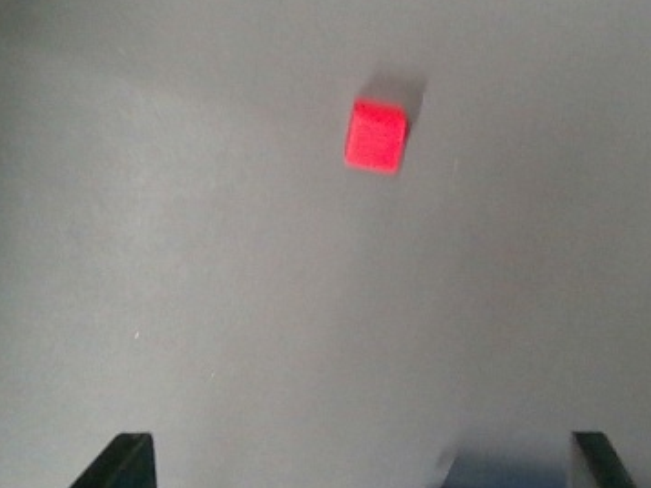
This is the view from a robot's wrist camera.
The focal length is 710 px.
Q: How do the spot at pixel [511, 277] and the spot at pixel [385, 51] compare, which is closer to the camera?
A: The spot at pixel [385, 51]
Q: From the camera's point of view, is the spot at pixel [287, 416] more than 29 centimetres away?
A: Yes
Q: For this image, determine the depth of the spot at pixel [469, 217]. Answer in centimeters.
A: 53.2 centimetres
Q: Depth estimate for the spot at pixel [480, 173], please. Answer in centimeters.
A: 51.4 centimetres
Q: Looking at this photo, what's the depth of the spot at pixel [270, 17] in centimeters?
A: 46.2 centimetres
